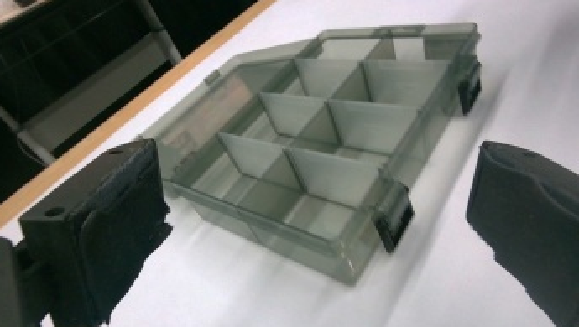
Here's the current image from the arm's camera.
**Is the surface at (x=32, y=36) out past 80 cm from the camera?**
Yes

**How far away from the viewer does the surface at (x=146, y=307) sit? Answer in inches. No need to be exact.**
9 in

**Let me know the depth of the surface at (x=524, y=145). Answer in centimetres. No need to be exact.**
22 cm

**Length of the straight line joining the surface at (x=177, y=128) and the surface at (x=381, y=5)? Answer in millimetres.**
277 mm

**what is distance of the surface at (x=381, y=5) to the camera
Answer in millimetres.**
434 mm

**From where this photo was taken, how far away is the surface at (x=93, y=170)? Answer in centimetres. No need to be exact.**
8 cm

